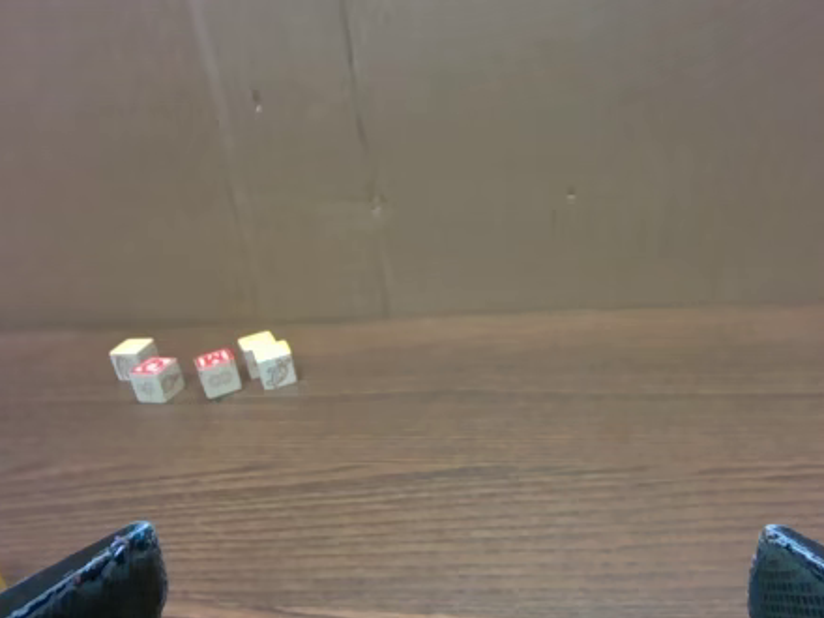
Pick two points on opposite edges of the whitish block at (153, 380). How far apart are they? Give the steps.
Real size ≈ 4.2 cm
Edge pixels: (132, 380), (182, 380)
Size in pixels = 182 − 132 = 50 px
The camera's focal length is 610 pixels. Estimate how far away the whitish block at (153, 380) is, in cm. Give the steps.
Distance = focal length × real size ÷ size in pixels = 610 × 4.2 ÷ 50 = 51.2 cm
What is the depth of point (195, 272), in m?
0.67
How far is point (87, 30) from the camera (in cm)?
56.9
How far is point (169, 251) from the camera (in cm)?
66.0
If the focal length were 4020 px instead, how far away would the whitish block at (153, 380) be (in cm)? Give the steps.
Distance = focal length × real size ÷ size in pixels = 4020 × 4.2 ÷ 50 = 337.7 cm
